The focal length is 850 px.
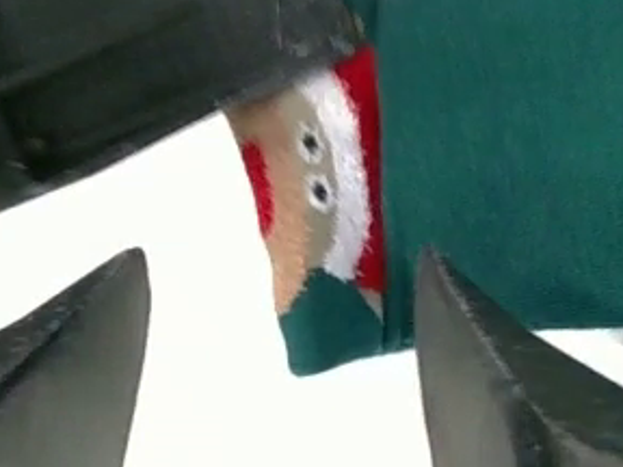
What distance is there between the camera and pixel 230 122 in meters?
0.194

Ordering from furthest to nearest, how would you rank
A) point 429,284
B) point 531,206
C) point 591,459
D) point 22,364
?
point 531,206, point 429,284, point 22,364, point 591,459

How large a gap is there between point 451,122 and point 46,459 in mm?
114

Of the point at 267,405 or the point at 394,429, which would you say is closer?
the point at 394,429

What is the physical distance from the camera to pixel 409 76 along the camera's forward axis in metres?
0.190

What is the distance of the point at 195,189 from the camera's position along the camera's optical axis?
26.3 centimetres

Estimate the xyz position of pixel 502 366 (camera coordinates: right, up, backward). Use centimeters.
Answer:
(2.1, -1.5, -9.5)

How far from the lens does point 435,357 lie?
12.8 centimetres

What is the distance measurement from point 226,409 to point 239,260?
0.149 ft

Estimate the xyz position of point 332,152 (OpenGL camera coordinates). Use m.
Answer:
(0.004, 0.018, -0.187)

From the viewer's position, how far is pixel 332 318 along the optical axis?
0.192 metres

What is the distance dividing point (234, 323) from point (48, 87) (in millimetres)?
105

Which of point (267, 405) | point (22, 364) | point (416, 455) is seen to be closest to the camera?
point (22, 364)

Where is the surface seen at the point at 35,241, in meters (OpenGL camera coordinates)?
(-0.111, -0.003, -0.344)

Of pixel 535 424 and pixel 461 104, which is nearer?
pixel 535 424

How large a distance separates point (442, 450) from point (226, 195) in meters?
0.141

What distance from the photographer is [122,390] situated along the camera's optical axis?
132 mm

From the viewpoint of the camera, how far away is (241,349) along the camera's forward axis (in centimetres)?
25.0

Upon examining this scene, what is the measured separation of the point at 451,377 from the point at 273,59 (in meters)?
0.094

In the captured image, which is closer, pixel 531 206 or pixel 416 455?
pixel 531 206

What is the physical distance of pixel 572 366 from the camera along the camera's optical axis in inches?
3.79

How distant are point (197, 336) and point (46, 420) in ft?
0.559

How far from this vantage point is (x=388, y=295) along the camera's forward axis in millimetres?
190
